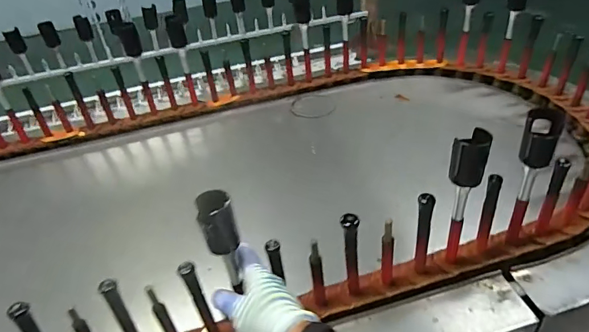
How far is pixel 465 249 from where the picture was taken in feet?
2.17

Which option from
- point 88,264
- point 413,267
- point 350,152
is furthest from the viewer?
point 88,264

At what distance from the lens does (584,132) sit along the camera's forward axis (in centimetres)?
90.0

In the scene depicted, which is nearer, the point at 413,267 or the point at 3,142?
the point at 413,267

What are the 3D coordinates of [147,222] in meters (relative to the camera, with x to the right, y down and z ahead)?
(-0.381, 0.147, 1.122)

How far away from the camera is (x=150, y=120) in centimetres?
108.1

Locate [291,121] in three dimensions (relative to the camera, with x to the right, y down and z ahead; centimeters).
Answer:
(-0.6, -10.9, 104.8)

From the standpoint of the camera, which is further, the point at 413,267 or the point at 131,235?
the point at 131,235

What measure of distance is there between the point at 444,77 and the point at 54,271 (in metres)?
1.11

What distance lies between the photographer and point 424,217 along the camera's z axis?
0.57 m

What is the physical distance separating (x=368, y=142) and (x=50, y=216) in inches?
30.20

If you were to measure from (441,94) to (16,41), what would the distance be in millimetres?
1268

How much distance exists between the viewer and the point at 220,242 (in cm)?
48.5

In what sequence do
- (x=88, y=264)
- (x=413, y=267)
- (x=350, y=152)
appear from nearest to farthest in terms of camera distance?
1. (x=413, y=267)
2. (x=350, y=152)
3. (x=88, y=264)

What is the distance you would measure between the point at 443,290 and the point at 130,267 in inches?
31.45

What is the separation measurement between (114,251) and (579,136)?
1.11m

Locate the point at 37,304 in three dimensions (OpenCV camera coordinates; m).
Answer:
(-0.598, 0.321, 1.003)

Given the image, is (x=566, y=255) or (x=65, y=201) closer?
(x=566, y=255)

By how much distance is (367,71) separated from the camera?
1.17 meters

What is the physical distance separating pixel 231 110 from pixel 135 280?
1.637ft

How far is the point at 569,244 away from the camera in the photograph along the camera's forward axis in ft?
2.23

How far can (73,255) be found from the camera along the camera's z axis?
41.56 inches

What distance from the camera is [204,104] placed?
1093mm
